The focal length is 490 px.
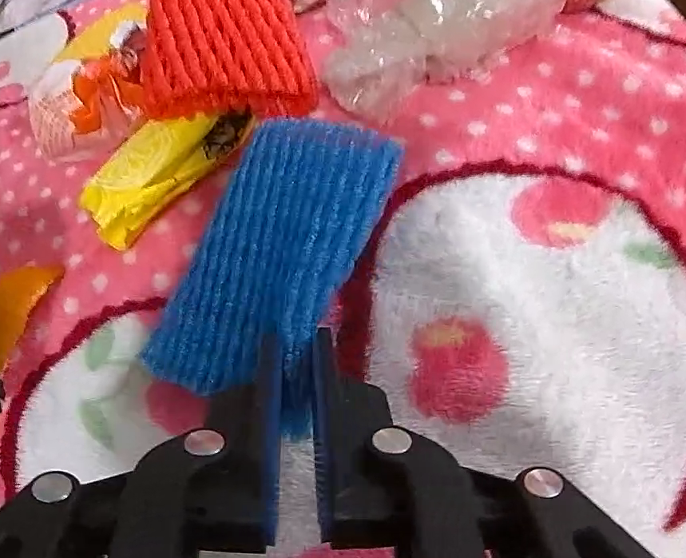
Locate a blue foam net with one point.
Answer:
[284,244]

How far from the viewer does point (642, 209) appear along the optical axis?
0.141 meters

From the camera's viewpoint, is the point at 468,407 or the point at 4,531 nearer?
the point at 4,531

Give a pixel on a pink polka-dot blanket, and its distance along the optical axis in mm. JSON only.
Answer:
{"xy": [650, 139], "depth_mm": 152}

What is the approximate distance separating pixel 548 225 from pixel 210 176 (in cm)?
12.6

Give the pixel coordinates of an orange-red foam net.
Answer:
[225,21]

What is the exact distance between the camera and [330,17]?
0.218 m

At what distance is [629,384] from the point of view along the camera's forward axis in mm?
117

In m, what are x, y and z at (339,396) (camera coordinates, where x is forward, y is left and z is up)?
(0.099, 0.000, -0.024)

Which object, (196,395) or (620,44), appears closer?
(196,395)

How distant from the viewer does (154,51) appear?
0.161m

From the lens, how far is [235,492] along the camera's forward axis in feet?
0.241

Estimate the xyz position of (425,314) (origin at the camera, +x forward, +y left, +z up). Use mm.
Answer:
(143, -24, -11)

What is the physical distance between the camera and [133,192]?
0.165m

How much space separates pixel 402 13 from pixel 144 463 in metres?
0.166

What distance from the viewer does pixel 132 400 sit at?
0.480ft

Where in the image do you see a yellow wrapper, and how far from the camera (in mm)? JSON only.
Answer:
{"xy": [152, 173], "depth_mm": 169}

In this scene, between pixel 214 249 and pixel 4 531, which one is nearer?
pixel 4 531

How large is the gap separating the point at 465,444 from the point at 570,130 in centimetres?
11.7

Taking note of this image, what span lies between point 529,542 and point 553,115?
15.3 cm

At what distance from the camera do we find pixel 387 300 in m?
0.147
